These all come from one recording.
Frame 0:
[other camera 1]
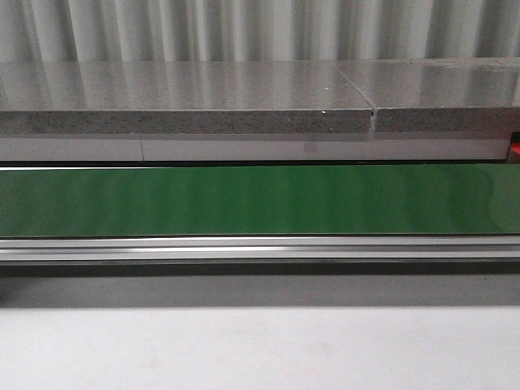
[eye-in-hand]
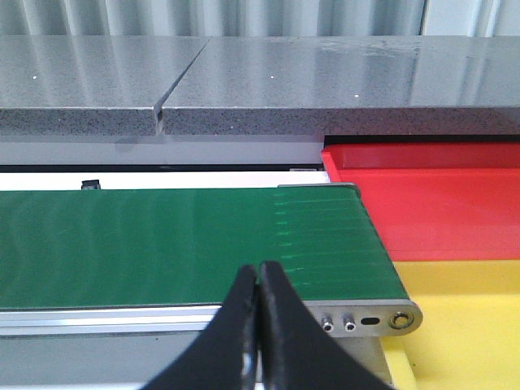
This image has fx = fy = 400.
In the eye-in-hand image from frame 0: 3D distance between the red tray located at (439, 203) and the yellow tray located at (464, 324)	7.6 inches.
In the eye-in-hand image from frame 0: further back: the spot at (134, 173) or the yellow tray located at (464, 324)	The spot at (134, 173).
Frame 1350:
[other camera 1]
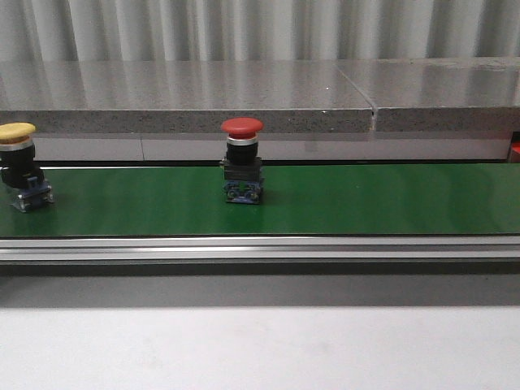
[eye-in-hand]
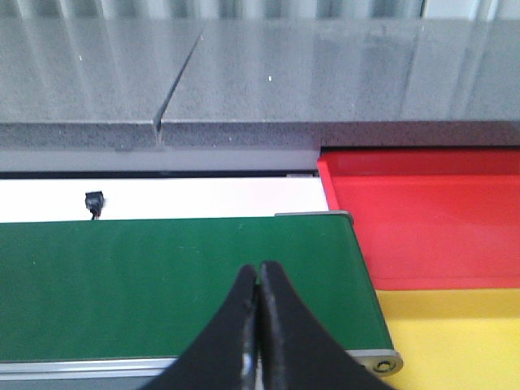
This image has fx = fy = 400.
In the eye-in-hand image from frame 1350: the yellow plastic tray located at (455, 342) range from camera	14.2 inches.
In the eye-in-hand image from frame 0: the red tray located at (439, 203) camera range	19.0 inches.
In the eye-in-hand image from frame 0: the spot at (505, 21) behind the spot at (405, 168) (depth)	19.0 inches.
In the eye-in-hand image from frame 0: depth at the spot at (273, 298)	3.6 inches.
